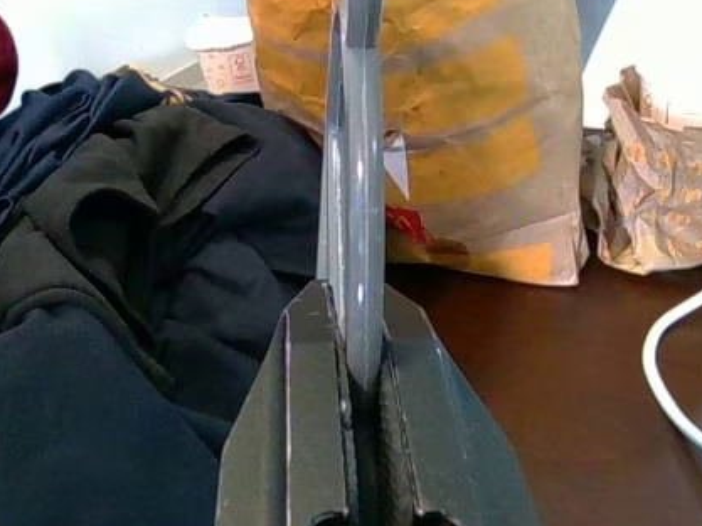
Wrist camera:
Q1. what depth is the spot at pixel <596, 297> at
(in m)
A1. 0.437

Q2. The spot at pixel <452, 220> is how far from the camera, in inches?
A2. 16.0

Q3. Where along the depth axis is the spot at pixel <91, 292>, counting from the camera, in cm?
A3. 23.9

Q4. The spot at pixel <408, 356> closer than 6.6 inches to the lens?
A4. Yes

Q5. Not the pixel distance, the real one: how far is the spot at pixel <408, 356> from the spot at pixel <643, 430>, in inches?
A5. 12.3

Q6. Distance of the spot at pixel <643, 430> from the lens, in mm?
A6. 352

